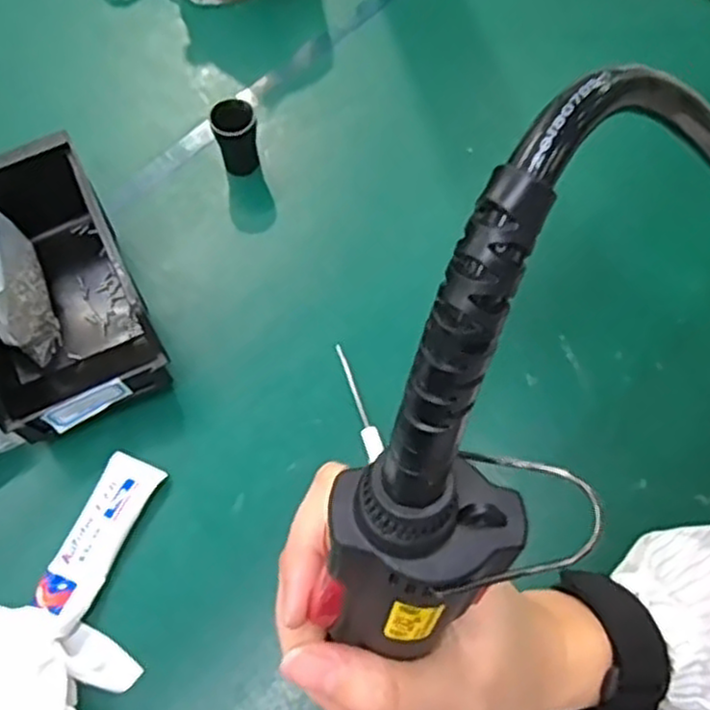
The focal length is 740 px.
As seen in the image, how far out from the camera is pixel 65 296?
0.522 meters

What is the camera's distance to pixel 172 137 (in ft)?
1.895

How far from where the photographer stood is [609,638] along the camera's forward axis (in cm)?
28.1

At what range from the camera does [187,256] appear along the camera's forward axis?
542 millimetres

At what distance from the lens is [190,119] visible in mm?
586

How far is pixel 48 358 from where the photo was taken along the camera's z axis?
1.647 ft

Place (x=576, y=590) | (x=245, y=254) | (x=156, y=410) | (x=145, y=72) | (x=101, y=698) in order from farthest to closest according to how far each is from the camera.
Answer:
(x=145, y=72)
(x=245, y=254)
(x=156, y=410)
(x=101, y=698)
(x=576, y=590)

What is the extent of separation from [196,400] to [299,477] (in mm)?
88

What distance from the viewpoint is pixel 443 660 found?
0.222 metres

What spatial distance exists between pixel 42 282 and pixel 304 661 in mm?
381

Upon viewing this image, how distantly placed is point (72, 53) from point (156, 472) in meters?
0.369

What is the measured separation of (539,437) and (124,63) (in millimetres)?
442

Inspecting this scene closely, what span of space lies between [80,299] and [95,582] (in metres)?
0.195

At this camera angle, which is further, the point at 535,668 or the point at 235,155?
the point at 235,155

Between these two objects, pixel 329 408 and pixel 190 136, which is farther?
pixel 190 136

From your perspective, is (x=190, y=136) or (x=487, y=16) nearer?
(x=190, y=136)

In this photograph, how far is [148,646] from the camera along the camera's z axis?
17.24 inches

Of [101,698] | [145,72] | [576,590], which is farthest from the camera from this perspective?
[145,72]

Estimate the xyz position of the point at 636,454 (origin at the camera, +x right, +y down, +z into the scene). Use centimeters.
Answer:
(18.4, 6.5, 48.8)

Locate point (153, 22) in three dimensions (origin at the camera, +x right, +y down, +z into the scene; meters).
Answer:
(-0.170, -0.280, 0.629)

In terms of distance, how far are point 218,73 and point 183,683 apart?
45.5cm

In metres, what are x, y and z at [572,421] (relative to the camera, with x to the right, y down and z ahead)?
(0.145, 0.045, 0.495)

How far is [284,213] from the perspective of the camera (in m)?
0.559
